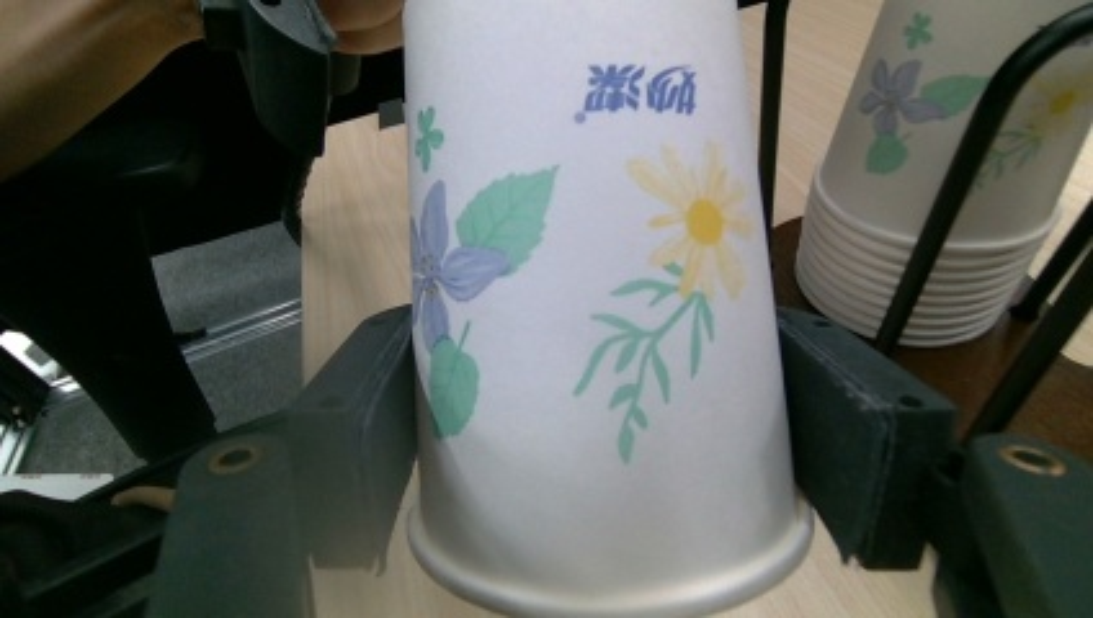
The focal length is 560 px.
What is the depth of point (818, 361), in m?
0.070
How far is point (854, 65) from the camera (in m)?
0.381
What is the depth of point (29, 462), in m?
1.152
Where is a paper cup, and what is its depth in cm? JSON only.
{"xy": [612, 508], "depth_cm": 5.8}
